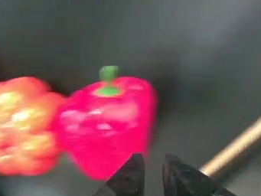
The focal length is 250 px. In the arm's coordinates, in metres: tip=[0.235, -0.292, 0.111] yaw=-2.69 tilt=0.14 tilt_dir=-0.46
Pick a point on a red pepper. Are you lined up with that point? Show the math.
Red pepper: at (106, 123)
Going straight down, the gripper lands at: (153, 123)
Error right in the picture ~ -0.030 m
Error up in the picture ~ 0.004 m
Picture right, in the arm's axes = (cos(yaw), sin(yaw)) = (cos(-2.69), sin(-2.69)) = (-0.900, -0.436)
Picture up, in the arm's axes = (-sin(yaw), cos(yaw)) = (0.436, -0.900)
Move = error right * picture right + error up * picture up = -0.030 * (-0.900, -0.436) + 0.004 * (0.436, -0.900) = (0.029, 0.009) m
Target = tip + move = (0.235, -0.292) + (0.029, 0.009) = (0.264, -0.283) m
Length of the move = sqrt(0.029**2 + 0.009**2) = 0.030 m
Lined up (within 0.02 m)? 0.030 >= 0.02, so no
